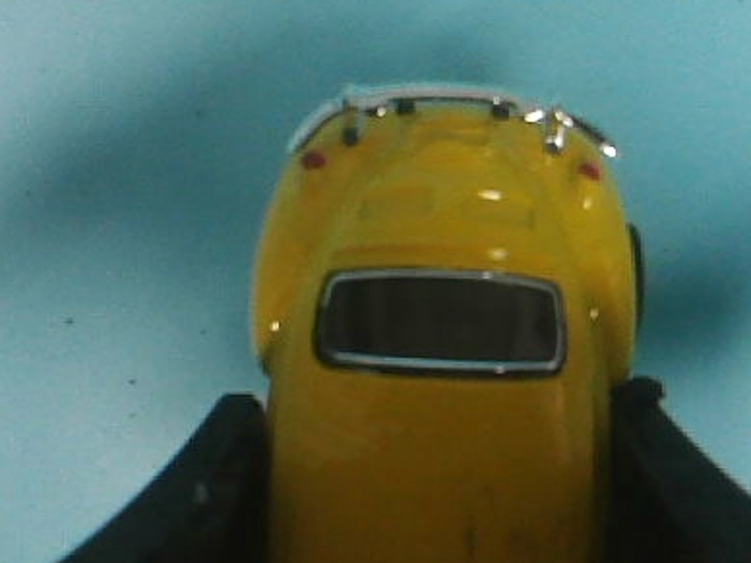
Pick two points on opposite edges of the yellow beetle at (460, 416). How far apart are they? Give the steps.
Physical span ≈ 3.7 cm
Edges: (269, 416), (606, 417)
Span in pixels = sqrt((606 - 269)^2 + (417 - 416)^2) = 337 px
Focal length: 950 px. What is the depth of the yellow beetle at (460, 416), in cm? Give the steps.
Distance from the camera = focal length * physical span / span in pixels = 950 * 3.7 / 337 = 10.4 cm
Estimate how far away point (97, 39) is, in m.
0.154
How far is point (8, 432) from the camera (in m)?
0.161
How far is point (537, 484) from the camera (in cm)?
9.8
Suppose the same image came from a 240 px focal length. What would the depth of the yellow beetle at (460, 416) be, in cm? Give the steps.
Distance from the camera = focal length * physical span / span in pixels = 240 * 3.7 / 337 = 2.6 cm
